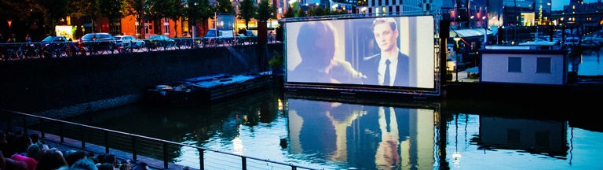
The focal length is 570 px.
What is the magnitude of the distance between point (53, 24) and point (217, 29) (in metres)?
14.6

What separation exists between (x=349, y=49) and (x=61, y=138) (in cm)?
2172

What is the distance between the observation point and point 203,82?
34.5 meters

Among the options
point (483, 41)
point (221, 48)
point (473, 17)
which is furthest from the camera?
point (473, 17)

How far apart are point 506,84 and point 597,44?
51538 millimetres

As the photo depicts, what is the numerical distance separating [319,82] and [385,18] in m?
6.11

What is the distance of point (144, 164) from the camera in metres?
8.20

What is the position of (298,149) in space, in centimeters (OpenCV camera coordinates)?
(-10, 226, 1997)

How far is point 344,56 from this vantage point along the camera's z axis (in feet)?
113

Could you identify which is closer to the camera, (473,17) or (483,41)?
(483,41)

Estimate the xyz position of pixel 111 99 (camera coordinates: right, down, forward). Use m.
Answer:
(-10.26, 0.78, 30.55)

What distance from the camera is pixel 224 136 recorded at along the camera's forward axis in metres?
22.7

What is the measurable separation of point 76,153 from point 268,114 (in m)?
20.2

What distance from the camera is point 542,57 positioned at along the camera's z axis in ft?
99.0

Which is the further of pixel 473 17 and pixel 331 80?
pixel 473 17

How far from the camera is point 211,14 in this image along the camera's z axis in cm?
5831

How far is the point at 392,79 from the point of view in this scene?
1267 inches

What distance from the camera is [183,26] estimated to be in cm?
6688

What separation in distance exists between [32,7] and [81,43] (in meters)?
10.2

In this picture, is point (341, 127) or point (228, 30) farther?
point (228, 30)

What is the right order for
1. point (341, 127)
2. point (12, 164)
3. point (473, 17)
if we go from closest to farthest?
point (12, 164)
point (341, 127)
point (473, 17)

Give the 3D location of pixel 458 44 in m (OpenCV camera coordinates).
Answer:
(14.72, -3.78, 52.97)

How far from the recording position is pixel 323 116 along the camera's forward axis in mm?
27609
